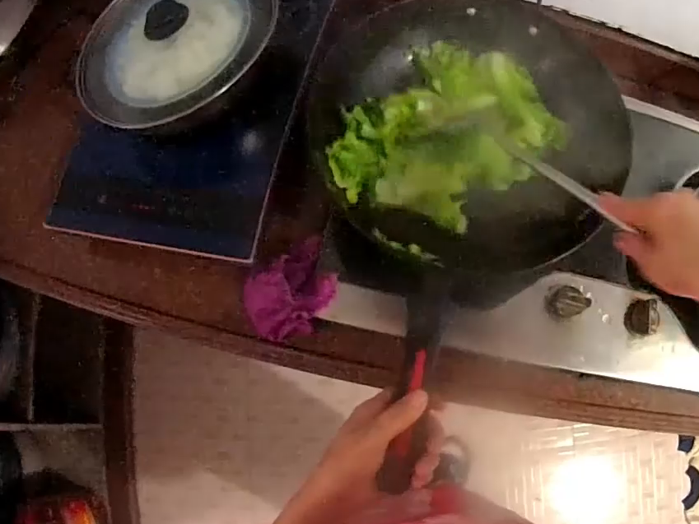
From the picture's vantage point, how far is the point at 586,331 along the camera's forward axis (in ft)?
1.848

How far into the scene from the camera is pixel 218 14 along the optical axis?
55.8 cm

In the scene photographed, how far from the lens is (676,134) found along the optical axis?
2.169 ft

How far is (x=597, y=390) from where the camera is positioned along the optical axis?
575 millimetres

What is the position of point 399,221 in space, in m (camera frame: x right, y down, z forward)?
(0.054, -0.044, 0.547)

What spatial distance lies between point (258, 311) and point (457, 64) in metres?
0.373

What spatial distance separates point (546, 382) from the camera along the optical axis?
1.909 ft

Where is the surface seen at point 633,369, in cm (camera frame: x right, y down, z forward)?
(35.2, 13.8, 55.7)

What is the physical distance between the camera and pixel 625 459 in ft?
3.935

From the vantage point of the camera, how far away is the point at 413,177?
0.544 m

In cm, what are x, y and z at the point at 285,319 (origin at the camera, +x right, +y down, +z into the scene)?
(-7.6, 6.6, 58.4)

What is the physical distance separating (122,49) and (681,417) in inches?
34.61

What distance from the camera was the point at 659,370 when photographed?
545 mm

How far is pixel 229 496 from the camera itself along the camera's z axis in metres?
1.296
